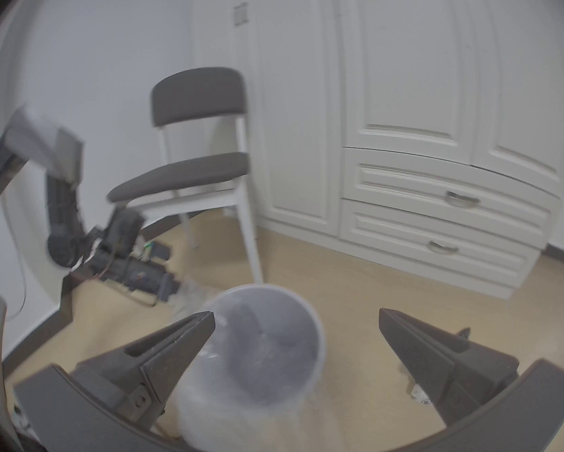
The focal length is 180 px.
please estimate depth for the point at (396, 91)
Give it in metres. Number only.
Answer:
0.365
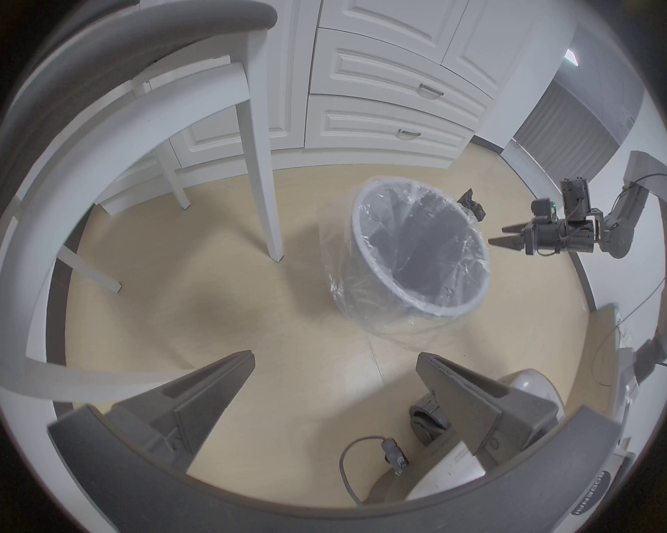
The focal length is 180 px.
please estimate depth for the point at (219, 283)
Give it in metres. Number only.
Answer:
0.383
